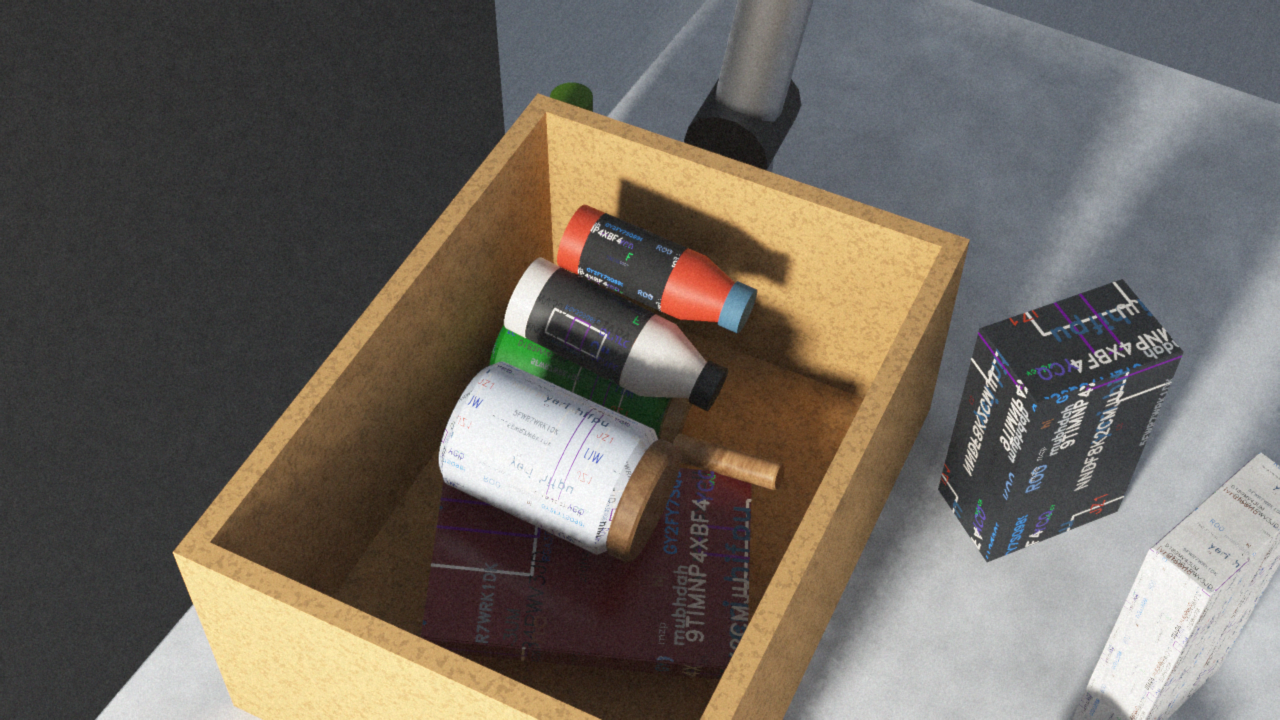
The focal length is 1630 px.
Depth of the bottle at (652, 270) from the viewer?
Maybe 100.5 cm.
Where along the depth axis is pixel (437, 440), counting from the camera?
Close to 109.2 cm.
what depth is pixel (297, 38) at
143.5 cm.
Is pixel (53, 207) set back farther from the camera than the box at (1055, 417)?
yes
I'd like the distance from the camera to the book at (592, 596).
95.7 cm, roughly.
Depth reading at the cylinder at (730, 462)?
Approximately 100.2 cm.
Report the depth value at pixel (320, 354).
Roughly 169.4 cm.
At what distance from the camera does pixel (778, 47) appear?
Estimated at 106.1 cm.
